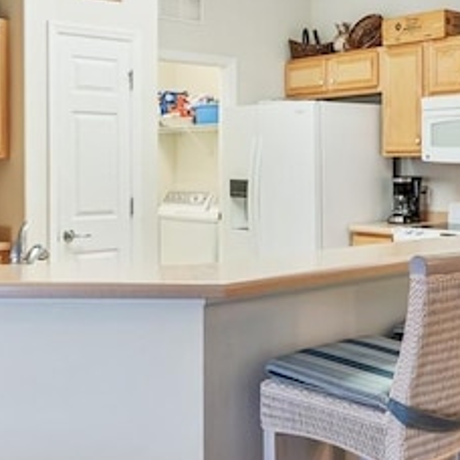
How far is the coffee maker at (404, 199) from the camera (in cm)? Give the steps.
Edges: (406, 175), (406, 224)
Actual size ≈ 34.2 cm
Size in the image = 224 − 175 = 49 px
Focal length ≈ 740 px
Depth = focal length × actual size ÷ size in the image = 740 × 34.2 ÷ 49 = 516.5 cm
